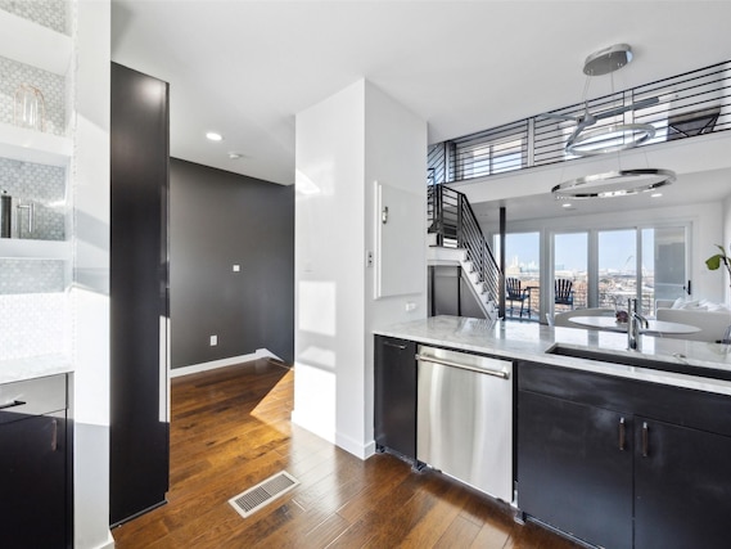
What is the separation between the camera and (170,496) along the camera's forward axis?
79.2 inches

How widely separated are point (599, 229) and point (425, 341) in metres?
7.39

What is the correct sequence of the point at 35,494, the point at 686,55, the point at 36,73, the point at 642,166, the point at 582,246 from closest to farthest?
the point at 35,494 < the point at 36,73 < the point at 686,55 < the point at 642,166 < the point at 582,246

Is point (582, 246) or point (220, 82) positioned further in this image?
point (582, 246)

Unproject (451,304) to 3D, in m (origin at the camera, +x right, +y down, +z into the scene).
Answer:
(1.30, 0.45, 5.21)

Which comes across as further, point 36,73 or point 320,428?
point 320,428

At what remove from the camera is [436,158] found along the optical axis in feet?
20.2

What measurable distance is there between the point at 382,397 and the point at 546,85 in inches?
111

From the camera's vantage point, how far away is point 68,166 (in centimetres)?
160

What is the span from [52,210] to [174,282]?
2.72m

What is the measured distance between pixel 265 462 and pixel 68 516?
1189 millimetres

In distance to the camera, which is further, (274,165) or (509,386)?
(274,165)

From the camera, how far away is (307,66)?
2370 mm

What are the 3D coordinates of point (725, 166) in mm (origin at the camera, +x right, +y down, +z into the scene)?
(3871, -1167, 3826)

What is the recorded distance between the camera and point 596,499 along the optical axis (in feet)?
5.59

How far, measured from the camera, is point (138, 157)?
1.84 metres

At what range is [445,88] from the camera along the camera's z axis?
275cm

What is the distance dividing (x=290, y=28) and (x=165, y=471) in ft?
9.05

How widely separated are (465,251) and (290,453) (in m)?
3.64

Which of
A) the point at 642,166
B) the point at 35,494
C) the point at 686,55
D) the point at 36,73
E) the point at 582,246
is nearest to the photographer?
the point at 35,494

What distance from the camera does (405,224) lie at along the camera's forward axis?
297 cm

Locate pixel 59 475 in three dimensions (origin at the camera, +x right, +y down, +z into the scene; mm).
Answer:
(-1354, 886, 1417)

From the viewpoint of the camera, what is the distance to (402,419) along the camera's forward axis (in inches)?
97.1
